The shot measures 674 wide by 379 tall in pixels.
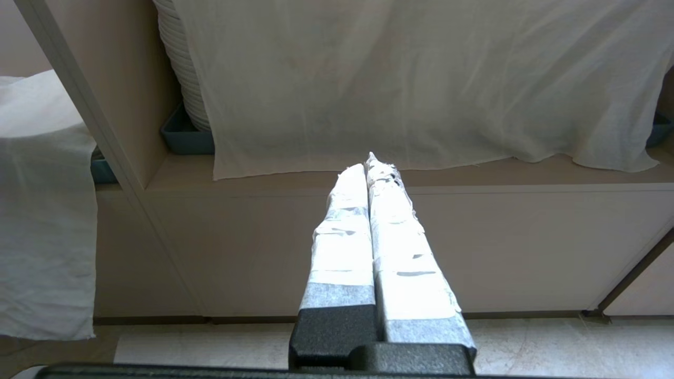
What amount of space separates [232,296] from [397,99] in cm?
46.9

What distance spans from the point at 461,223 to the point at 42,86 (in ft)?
2.384

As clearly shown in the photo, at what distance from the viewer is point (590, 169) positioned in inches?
19.54

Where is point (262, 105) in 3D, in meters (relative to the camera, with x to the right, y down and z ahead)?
(-0.109, -0.125, 0.480)

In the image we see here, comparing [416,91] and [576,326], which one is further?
[576,326]

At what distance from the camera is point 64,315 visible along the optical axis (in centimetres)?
55.1

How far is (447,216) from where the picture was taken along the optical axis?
1.670 feet

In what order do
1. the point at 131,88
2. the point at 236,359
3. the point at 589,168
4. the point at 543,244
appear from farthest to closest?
the point at 236,359 → the point at 543,244 → the point at 589,168 → the point at 131,88

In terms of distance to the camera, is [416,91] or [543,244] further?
[543,244]

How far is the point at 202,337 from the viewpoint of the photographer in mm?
730

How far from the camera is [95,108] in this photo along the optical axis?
15.59 inches

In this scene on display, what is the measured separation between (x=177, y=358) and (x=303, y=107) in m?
0.600

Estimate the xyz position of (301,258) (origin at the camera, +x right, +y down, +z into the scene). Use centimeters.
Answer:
(-6.2, 11.1, 57.4)

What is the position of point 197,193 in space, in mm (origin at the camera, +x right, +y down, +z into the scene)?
(-203, 0, 484)

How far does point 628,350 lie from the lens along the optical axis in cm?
66.7

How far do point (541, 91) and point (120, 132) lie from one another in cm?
57.4

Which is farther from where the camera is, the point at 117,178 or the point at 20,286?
the point at 20,286

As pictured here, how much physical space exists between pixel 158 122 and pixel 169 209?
13.5 centimetres

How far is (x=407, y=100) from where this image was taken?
0.473 metres

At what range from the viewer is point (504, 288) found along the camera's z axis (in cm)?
63.4

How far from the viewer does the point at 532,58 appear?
0.449m

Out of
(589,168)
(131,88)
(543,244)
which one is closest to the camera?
(131,88)

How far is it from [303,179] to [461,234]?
0.861ft
